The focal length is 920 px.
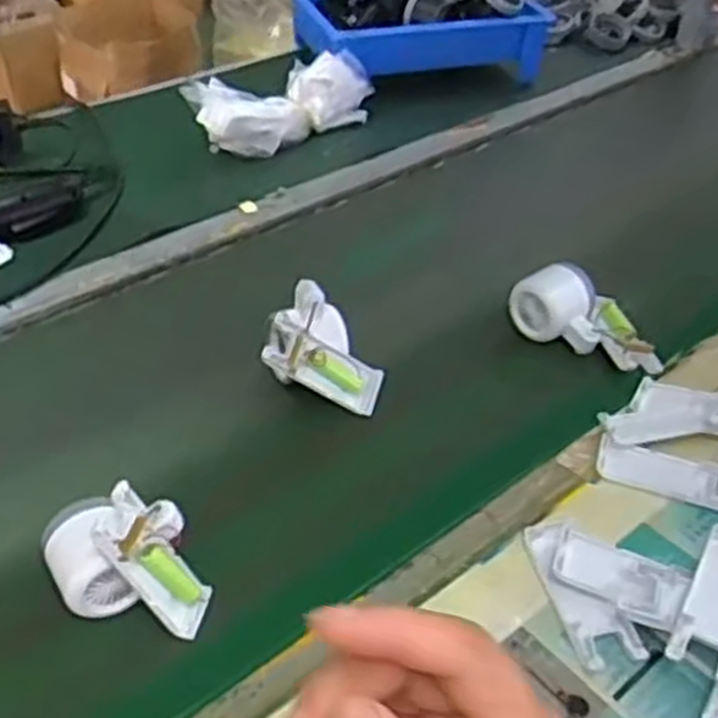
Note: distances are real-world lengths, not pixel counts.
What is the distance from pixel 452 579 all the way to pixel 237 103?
0.65 m

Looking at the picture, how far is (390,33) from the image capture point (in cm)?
115.0

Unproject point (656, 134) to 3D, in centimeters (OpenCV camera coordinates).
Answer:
(36.8, -27.7, 114.7)

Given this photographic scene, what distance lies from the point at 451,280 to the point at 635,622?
383 millimetres

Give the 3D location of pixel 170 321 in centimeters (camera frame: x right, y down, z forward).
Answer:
(-16.8, -3.3, 81.8)

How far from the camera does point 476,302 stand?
83.8 centimetres

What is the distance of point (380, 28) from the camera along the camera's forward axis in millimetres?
1146

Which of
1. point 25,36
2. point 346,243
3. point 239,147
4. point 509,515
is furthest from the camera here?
point 25,36

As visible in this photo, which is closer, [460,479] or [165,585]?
[165,585]

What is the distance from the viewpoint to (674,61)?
51.48 inches

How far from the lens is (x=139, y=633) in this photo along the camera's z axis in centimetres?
59.7

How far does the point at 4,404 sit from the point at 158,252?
208 millimetres

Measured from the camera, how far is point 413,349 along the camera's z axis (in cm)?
76.6

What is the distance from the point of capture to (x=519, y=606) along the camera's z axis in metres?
0.58

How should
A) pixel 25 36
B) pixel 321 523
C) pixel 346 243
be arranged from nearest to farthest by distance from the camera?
1. pixel 321 523
2. pixel 346 243
3. pixel 25 36

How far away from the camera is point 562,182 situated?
3.389 feet

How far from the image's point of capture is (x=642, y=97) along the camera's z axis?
1230 millimetres

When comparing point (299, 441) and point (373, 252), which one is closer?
point (299, 441)

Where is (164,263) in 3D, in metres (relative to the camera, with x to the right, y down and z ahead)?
(-0.184, -0.090, 0.869)

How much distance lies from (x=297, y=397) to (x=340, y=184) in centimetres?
33.9

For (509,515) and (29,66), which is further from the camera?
(29,66)

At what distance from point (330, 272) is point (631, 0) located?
82.5 cm

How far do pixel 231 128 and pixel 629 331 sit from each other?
48.7 cm
